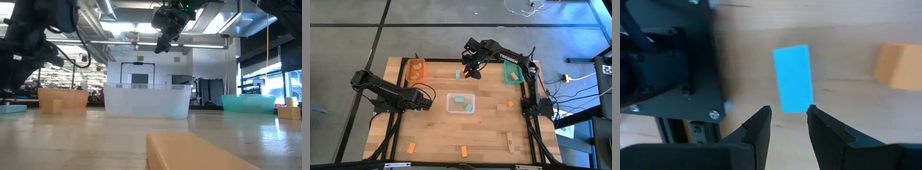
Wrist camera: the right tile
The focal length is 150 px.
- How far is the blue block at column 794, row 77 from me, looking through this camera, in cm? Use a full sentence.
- In camera coordinates, the blue block at column 794, row 77 has a depth of 13cm.
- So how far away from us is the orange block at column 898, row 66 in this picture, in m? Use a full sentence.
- The camera is separated from the orange block at column 898, row 66 by 0.11m.
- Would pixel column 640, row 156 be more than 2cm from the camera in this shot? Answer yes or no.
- Yes
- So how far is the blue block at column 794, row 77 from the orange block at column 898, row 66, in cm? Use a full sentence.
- Measured point to point, the blue block at column 794, row 77 and the orange block at column 898, row 66 are 8cm apart.
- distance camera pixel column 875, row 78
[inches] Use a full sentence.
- Pixel column 875, row 78 sits 5in from the camera.
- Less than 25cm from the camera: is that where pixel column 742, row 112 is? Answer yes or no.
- Yes
